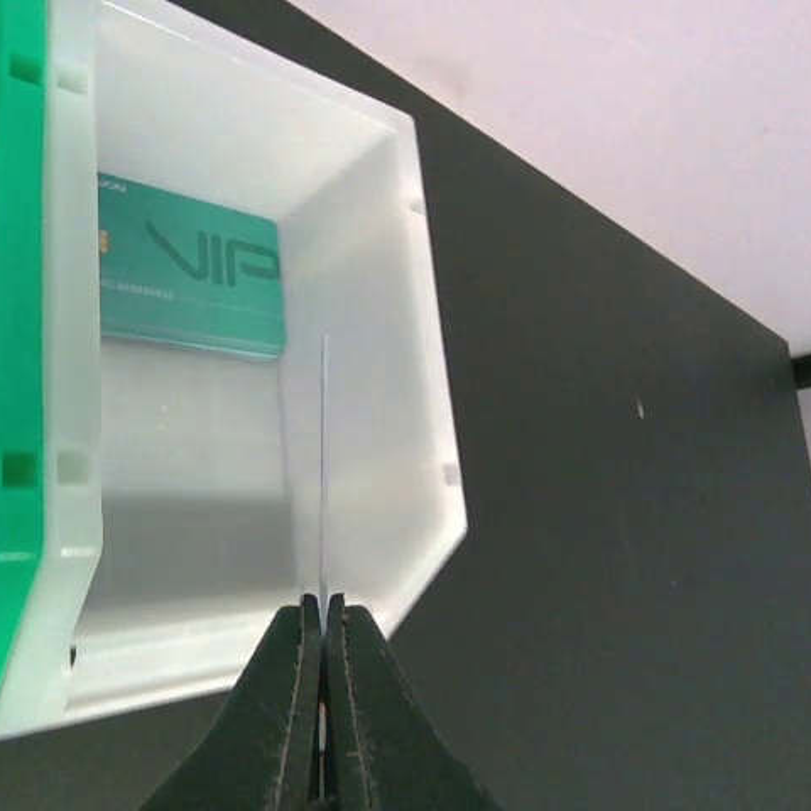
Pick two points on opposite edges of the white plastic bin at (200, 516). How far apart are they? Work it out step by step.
Physical size ≈ 18.2 cm
Edges: (221, 688), (277, 57)
Size in the image = √((277 - 221)² + (688 - 57)²) = 633 px
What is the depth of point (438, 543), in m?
0.20
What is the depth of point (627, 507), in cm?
40.0
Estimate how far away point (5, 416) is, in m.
0.13
